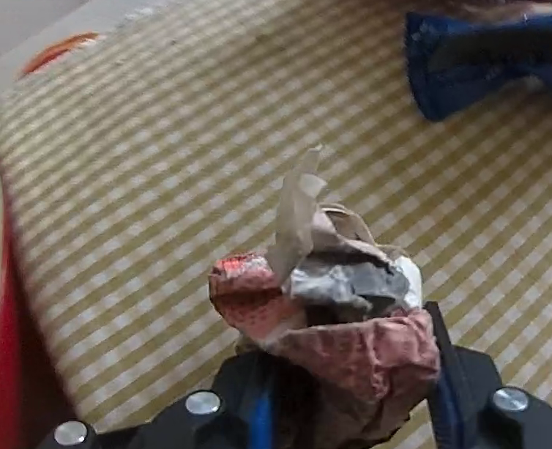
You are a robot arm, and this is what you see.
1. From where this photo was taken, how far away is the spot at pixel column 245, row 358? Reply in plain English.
In this image, the depth of the spot at pixel column 245, row 358 is roughly 9.7 centimetres.
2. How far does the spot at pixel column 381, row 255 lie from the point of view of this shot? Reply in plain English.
The z-distance from the camera to the spot at pixel column 381, row 255 is 9.9 centimetres.
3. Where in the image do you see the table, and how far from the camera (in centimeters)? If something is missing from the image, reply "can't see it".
column 543, row 197, 16.9 centimetres
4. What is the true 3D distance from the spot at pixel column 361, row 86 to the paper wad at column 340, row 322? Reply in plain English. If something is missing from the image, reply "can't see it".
The spot at pixel column 361, row 86 and the paper wad at column 340, row 322 are 14.1 centimetres apart.
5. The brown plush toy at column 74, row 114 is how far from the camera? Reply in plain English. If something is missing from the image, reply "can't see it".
can't see it
